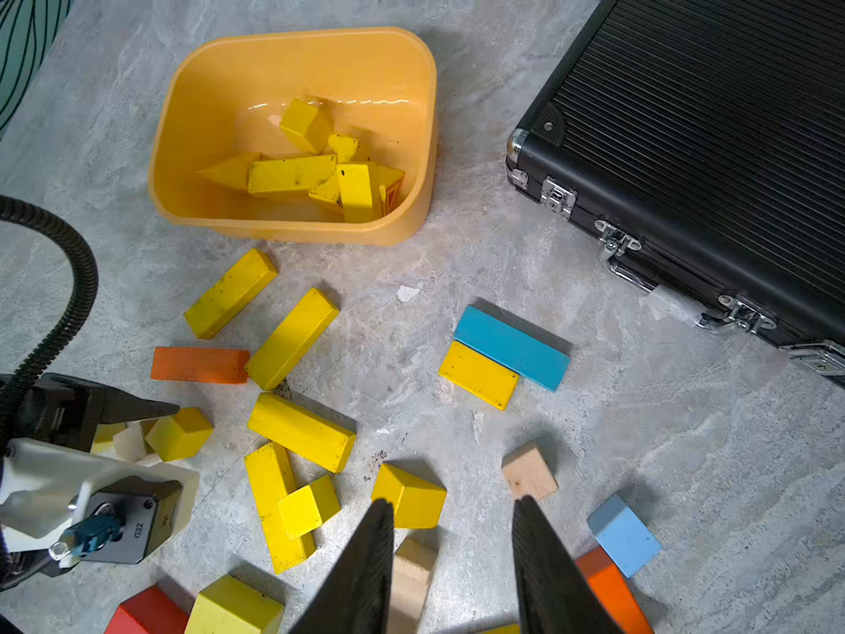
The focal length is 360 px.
From where the picture was taken, the yellow bar at (472, 371) is about two hundred eighty-five millimetres away.
End to end, the short yellow brick at (321, 441) spans about ninety-two millimetres.
From the lens, the short yellow brick at (321, 441) is about two hundred ninety-two millimetres away.
